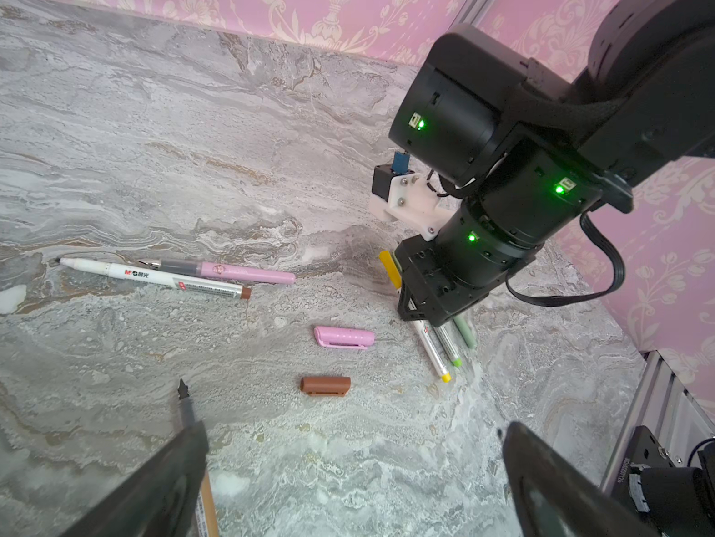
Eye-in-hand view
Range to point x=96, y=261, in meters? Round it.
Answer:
Roughly 0.22m.
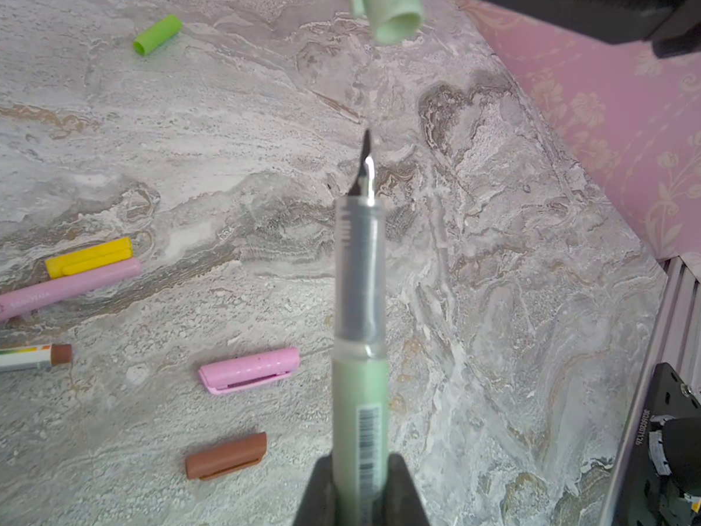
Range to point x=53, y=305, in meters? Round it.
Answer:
Roughly 0.22m.
